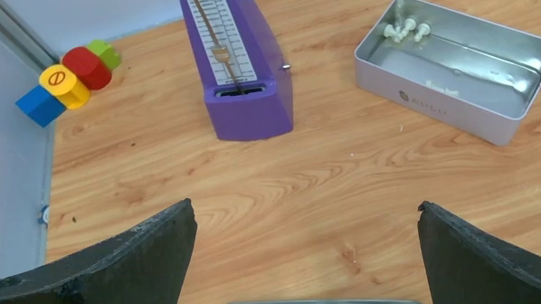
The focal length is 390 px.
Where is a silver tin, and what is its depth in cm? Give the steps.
Location: (464, 75)
Edges: (372, 29), (535, 97)
Size in the image = √((535 − 372)² + (97 − 29)²) = 177 px
Actual size ≈ 20.1 cm
Depth = focal length × actual size ÷ size in the image = 390 × 20.1 ÷ 177 = 44.3 cm
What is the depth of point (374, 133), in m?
0.447
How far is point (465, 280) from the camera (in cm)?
10.7
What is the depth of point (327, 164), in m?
0.437
